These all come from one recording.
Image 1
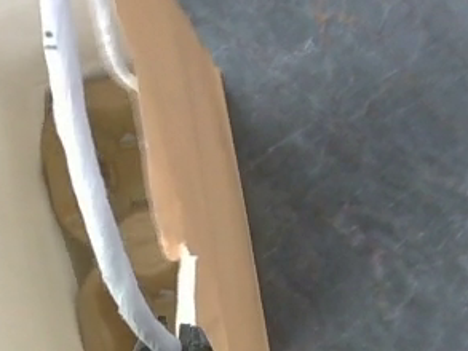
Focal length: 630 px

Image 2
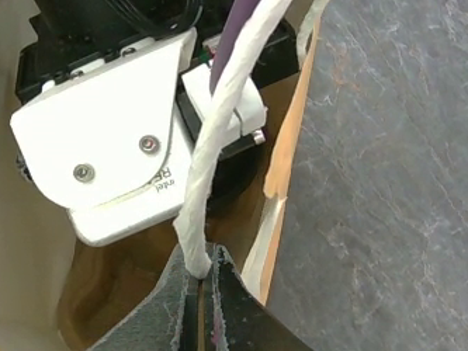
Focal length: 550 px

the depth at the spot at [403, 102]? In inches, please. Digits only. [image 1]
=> 17.1
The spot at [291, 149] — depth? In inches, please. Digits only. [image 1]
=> 17.2
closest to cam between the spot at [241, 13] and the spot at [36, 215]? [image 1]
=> spot at [36, 215]
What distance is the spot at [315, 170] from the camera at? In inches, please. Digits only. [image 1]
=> 17.1
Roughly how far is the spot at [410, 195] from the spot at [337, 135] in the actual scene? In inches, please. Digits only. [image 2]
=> 3.2
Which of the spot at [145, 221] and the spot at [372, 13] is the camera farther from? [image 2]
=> spot at [372, 13]
